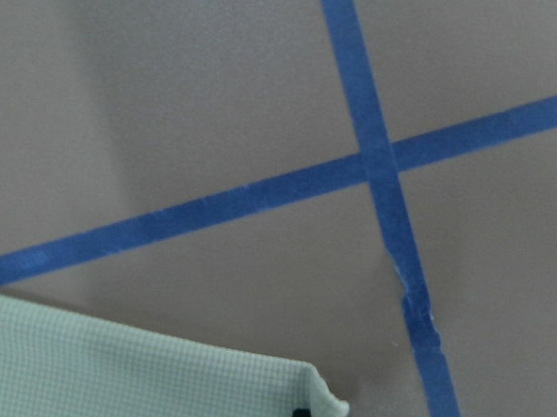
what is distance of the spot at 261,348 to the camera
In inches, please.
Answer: about 6.0 in
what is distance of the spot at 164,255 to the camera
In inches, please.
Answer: about 5.9 in
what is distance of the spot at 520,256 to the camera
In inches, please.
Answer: about 5.7 in
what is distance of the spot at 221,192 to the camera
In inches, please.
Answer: about 5.8 in
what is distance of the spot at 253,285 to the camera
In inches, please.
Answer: about 5.9 in
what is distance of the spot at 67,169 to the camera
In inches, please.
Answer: about 5.8 in
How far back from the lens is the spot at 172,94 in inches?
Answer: about 5.7 in
